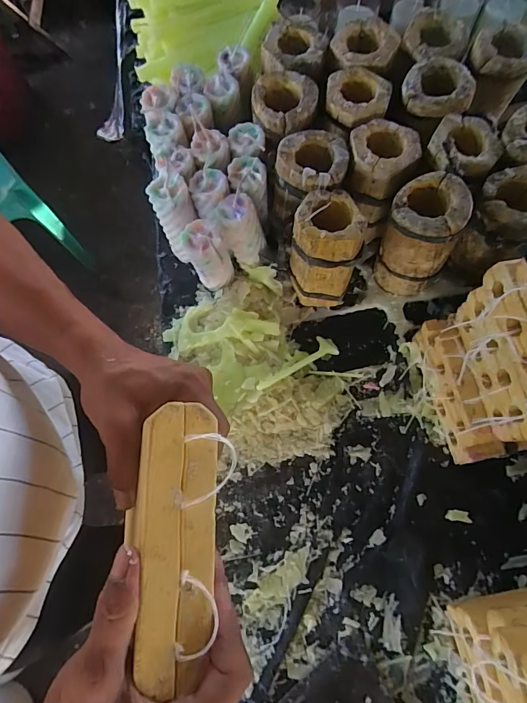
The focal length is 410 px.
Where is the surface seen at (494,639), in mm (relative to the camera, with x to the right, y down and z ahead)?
(209, 260, 366)

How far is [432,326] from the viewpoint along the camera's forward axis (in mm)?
543

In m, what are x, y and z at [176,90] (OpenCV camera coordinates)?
(-0.132, -0.396, 0.614)

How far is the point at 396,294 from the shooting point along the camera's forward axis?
0.635 metres

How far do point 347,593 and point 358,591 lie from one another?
0.047 feet

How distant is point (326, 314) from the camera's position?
638 millimetres

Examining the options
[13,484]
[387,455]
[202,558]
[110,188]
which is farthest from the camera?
[110,188]

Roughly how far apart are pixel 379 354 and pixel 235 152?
1.184 ft

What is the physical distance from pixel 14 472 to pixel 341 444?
1.334ft

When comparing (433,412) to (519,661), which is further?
(433,412)

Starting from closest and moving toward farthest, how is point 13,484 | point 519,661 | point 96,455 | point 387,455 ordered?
1. point 13,484
2. point 519,661
3. point 387,455
4. point 96,455

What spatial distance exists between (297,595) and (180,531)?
0.349 metres

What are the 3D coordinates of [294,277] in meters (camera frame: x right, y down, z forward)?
(0.046, -0.110, 0.604)

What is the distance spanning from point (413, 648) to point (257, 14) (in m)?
0.960

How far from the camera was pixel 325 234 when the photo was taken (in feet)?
1.611

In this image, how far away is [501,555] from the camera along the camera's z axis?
1.731 feet

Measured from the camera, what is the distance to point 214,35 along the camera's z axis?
2.293 ft

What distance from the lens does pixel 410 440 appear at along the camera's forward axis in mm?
569

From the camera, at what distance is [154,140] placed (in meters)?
0.585

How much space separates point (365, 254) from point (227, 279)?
228 mm

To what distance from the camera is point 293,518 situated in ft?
1.772

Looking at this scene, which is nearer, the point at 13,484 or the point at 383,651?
the point at 13,484

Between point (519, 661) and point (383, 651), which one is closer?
point (519, 661)
